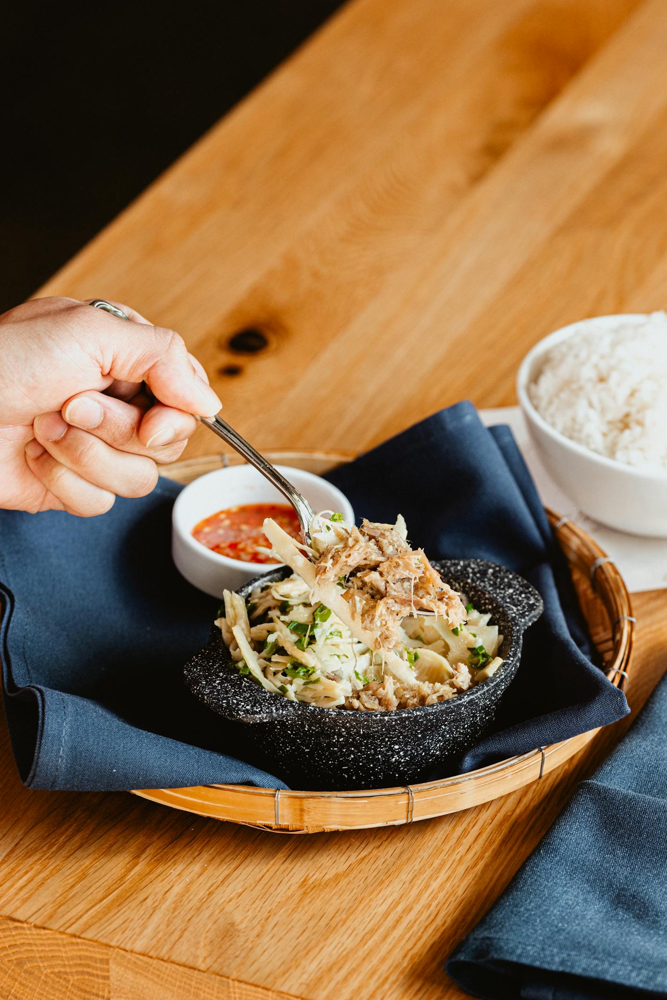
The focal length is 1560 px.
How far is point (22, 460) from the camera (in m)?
0.825
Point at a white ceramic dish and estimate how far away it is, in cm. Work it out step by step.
Position in the image: (235, 495)
Endpoints: (173, 555), (319, 477)
Size in the image = sqrt((319 - 173)^2 + (555 - 477)^2) = 166 px
Physical size ≈ 9.2 cm
Distance from the camera = focal length * physical size / size in the image = 1560 * 9.2 / 166 = 86.5 cm
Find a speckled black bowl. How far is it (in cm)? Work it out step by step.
Position in the image: (371, 733)
Endpoints: (248, 742), (539, 613)
Size in the image = sqrt((539 - 248)^2 + (742 - 613)^2) = 318 px
Physical size ≈ 14.5 cm
Distance from the camera = focal length * physical size / size in the image = 1560 * 14.5 / 318 = 71.1 cm
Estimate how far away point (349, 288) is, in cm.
112.5
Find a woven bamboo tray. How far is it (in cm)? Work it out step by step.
Position in the image: (418, 796)
Endpoints: (178, 808), (626, 596)
Size in the image = sqrt((626 - 178)^2 + (808 - 596)^2) = 496 px
Physical size ≈ 22.3 cm
Distance from the camera = focal length * physical size / size in the image = 1560 * 22.3 / 496 = 70.1 cm
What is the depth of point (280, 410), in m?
1.014
